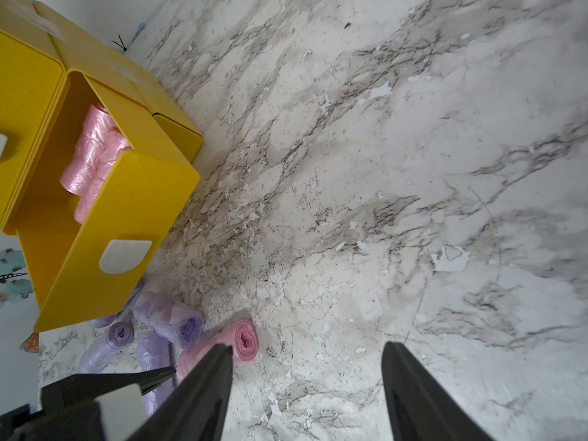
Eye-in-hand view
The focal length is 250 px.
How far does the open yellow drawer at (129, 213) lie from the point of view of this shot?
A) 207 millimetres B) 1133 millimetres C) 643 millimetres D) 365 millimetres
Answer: A)
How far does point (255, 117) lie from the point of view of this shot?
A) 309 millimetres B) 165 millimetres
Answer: A)
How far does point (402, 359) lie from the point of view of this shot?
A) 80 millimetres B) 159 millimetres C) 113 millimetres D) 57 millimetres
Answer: A)
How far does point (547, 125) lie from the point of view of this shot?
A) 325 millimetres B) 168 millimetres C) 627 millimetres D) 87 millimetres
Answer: B)
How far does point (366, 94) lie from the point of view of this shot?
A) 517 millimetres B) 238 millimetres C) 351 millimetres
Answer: B)
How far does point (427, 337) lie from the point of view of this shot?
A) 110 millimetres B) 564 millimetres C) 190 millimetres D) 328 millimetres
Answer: C)
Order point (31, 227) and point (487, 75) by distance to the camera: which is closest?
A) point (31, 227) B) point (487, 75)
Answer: B)
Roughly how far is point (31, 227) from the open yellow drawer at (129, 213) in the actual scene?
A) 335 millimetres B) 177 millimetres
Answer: B)
